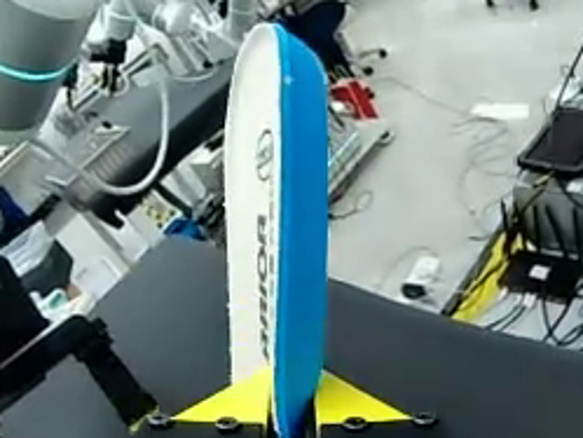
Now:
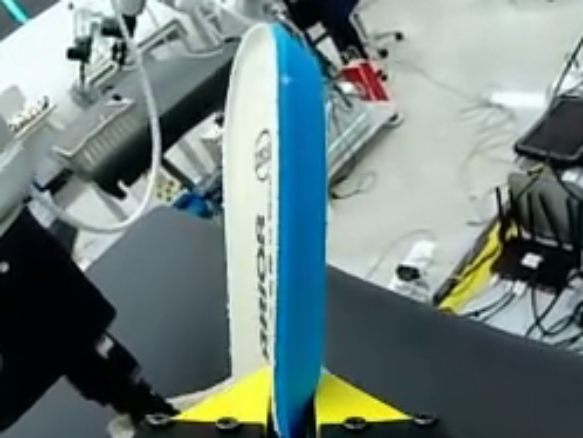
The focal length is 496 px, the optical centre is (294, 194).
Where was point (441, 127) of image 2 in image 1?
[434, 143]
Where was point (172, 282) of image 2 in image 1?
[196, 317]
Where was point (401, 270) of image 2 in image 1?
[406, 288]
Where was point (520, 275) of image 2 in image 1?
[529, 287]
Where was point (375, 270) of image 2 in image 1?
[380, 288]
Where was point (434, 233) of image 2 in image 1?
[435, 249]
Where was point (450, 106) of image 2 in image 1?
[441, 122]
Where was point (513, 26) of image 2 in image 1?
[498, 39]
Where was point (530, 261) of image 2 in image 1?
[538, 273]
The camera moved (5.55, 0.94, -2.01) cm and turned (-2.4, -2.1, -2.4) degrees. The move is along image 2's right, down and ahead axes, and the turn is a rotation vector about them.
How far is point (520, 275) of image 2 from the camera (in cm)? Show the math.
In image 1: (529, 287)
Lens distortion: too large to triangulate
Estimated depth ≈ 114.7 cm
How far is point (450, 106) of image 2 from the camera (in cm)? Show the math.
In image 1: (441, 122)
Lens distortion: too large to triangulate
Estimated depth ≈ 218.0 cm
